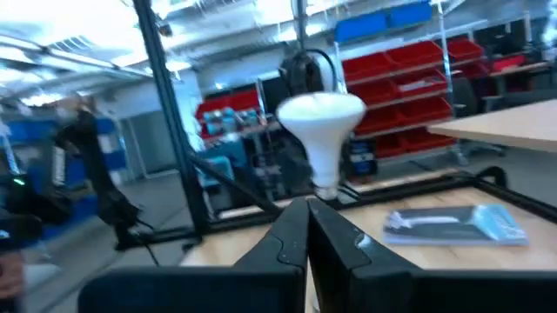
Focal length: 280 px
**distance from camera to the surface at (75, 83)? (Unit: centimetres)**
Roughly 454.4 cm from the viewpoint.

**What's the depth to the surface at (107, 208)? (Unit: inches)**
Its depth is about 30.4 in.

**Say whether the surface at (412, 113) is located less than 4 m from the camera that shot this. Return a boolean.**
True

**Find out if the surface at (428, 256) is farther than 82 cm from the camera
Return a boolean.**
False

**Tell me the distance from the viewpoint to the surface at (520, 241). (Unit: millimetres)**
Its depth is about 429 mm.

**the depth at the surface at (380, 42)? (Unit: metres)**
That's 2.719 m.

